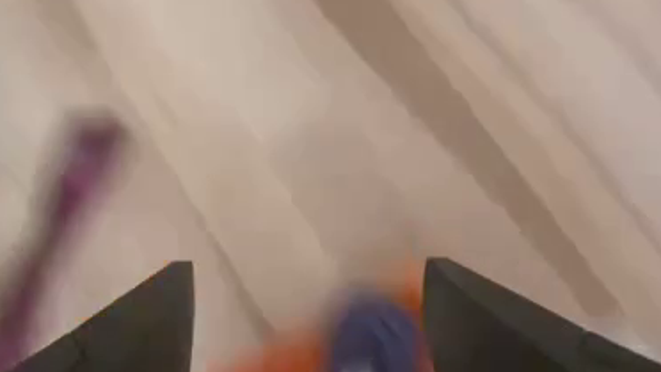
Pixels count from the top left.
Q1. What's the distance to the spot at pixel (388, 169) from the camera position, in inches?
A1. about 11.0 inches

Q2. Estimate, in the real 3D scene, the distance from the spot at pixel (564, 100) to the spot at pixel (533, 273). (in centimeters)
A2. about 7.7 centimeters

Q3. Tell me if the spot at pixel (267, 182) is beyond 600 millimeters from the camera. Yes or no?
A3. no

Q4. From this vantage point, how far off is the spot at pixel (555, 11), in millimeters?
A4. about 268 millimeters

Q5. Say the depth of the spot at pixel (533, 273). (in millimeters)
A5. about 266 millimeters

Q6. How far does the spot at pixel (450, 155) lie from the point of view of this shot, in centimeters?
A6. about 27.4 centimeters

